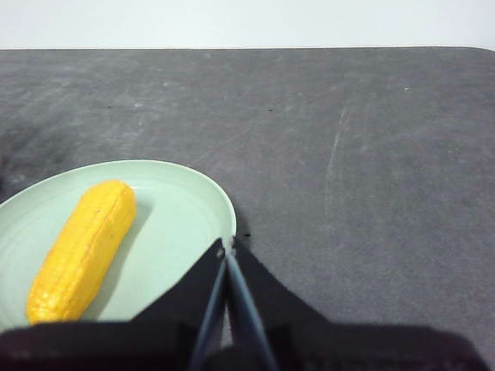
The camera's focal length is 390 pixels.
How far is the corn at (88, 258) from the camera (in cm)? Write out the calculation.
Physical span ≈ 4.0 cm
Edge pixels: (55, 241), (108, 269)
Apparent span = √((108 − 55)² + (269 − 241)²) = 60 px
Depth = focal length × physical span / apparent span = 390 × 4.0 / 60 = 26.0 cm
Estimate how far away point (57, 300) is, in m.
0.23
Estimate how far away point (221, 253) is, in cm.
11.5
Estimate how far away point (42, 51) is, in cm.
82.4
